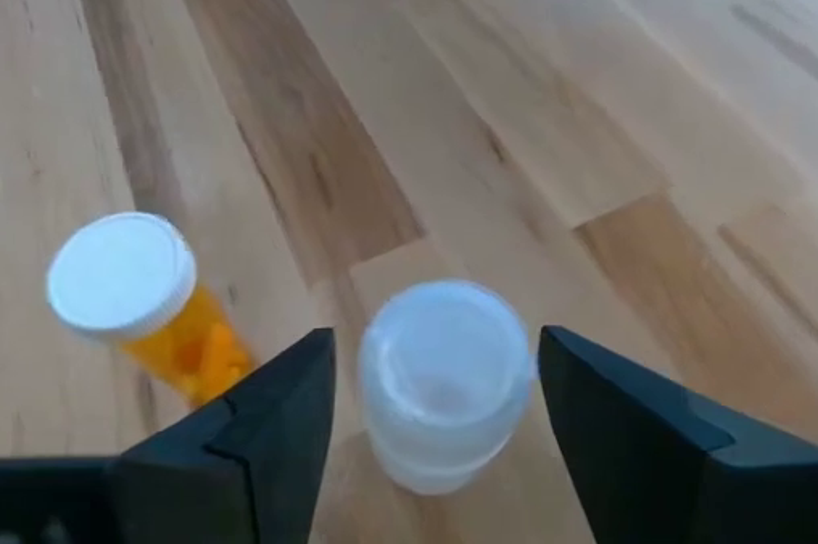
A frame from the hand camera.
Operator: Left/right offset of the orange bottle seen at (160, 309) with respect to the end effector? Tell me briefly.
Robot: Close to 0.055 m to the left.
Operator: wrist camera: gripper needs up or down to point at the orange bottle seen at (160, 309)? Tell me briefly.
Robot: In the picture, up.
